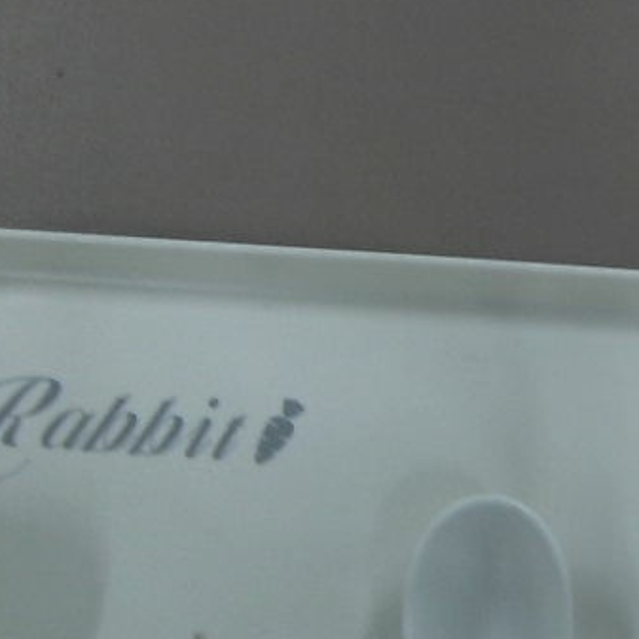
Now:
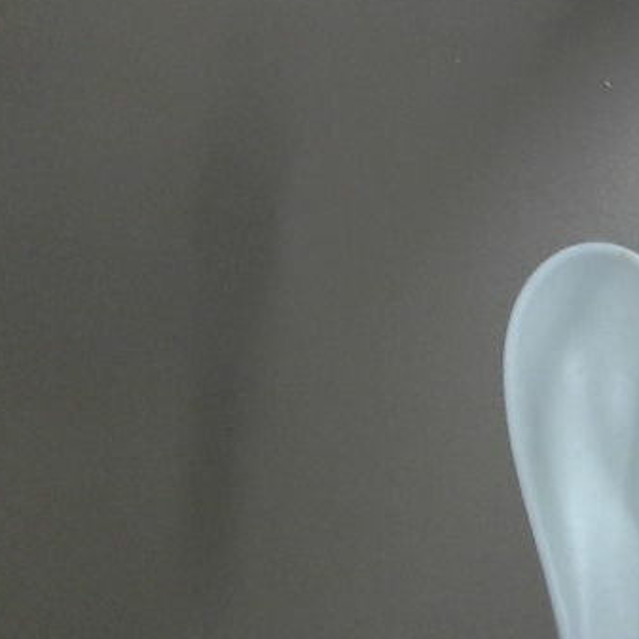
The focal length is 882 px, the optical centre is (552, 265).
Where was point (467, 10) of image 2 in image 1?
out of view
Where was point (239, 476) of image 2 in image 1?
out of view
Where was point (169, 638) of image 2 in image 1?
out of view
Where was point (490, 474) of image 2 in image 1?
out of view
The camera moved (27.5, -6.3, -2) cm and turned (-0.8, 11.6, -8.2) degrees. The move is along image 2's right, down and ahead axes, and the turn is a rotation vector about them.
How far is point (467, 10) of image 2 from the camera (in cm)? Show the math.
In image 1: out of view, so can't triangulate
Depth by eye ≈ 41.3 cm
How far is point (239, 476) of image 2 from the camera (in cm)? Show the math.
In image 1: out of view, so can't triangulate
Depth by eye ≈ 31.3 cm
